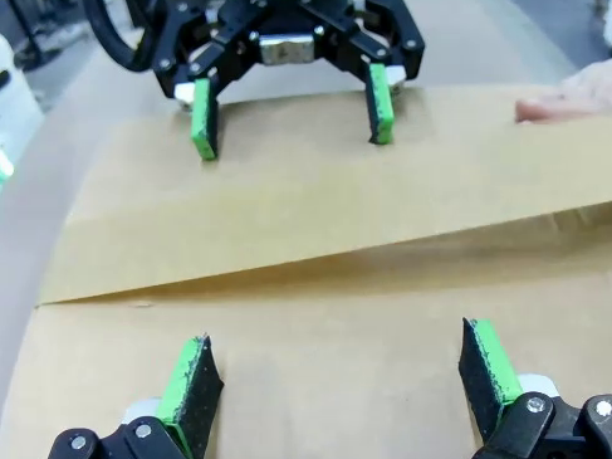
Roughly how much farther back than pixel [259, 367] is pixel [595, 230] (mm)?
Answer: About 36 mm.
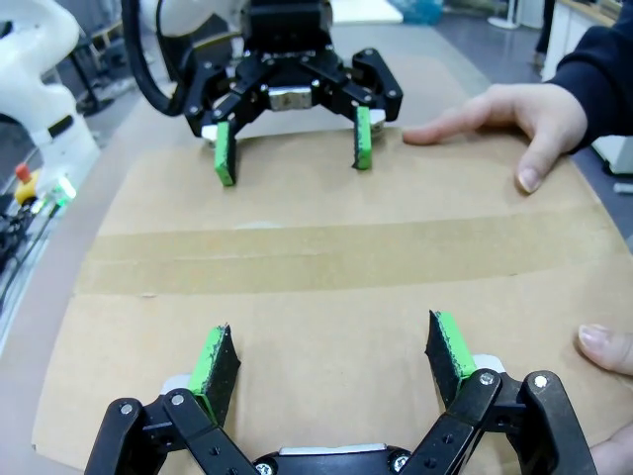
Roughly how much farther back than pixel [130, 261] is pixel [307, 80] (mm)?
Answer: About 60 mm.
